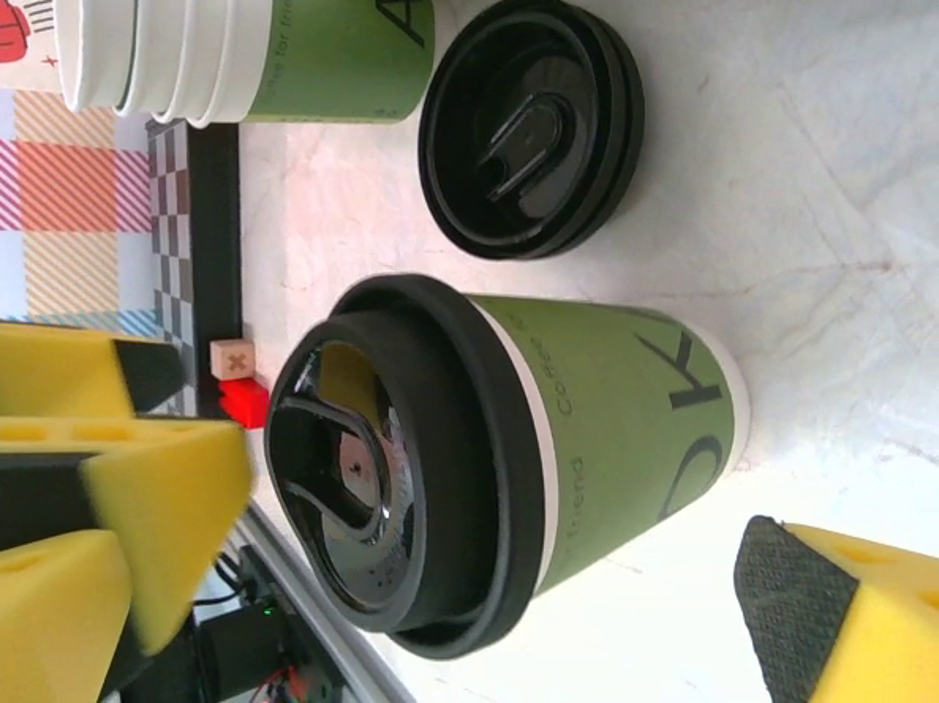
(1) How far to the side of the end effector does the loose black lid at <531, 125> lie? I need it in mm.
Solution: Right by 37 millimetres
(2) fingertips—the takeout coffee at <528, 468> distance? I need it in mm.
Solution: 30 millimetres
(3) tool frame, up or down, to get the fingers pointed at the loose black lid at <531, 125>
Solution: Up
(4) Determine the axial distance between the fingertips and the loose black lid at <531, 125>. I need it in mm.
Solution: 170 millimetres
